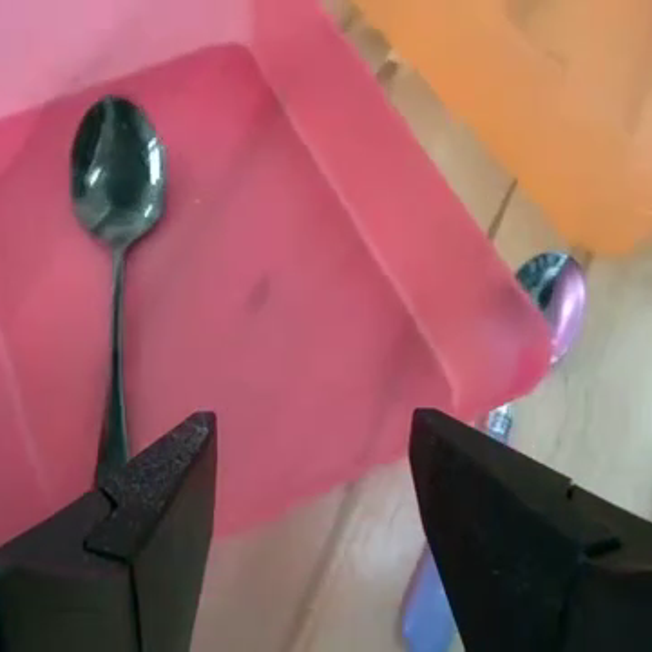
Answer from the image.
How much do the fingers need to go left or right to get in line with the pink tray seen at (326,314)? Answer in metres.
0.018 m right, approximately.
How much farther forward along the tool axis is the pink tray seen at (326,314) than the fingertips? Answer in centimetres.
Still 14.8 cm.
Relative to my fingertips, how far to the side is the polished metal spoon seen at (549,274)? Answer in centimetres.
10.7 cm right or so.
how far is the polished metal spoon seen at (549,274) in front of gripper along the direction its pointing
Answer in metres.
0.136 m from the fingertips.
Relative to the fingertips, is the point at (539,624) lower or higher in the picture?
In the picture, the point at (539,624) appears lower than the fingertips.
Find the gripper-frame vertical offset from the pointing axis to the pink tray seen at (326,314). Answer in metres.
The gripper should go 0.025 m down.
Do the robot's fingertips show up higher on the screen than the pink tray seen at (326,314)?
No.
